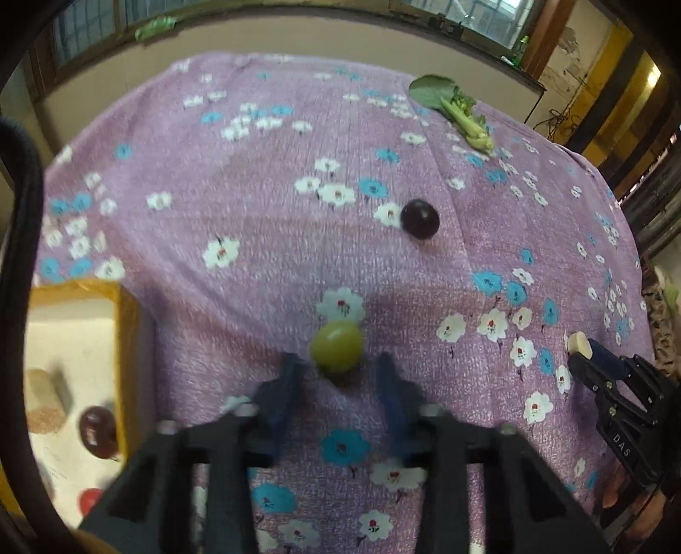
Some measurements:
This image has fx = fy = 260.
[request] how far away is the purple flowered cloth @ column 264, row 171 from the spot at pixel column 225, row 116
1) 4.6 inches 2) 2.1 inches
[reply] 1) 4.6 inches
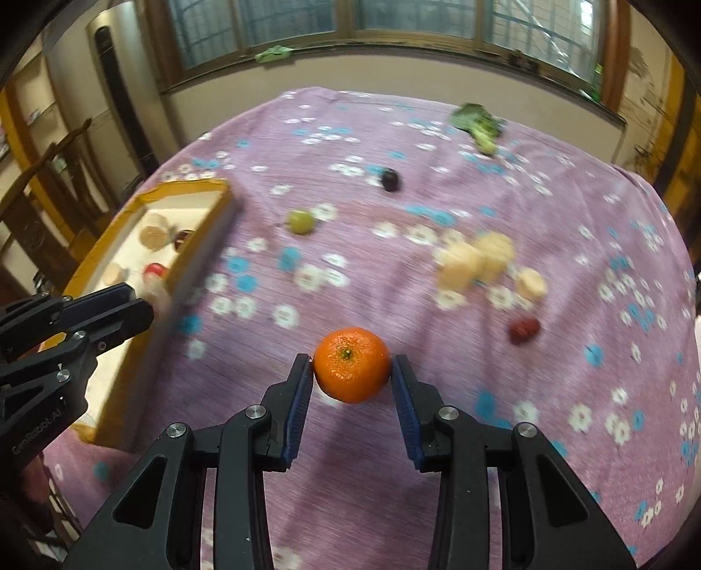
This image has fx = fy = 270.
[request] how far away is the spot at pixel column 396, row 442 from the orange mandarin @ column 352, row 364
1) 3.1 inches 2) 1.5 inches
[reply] 1) 3.1 inches
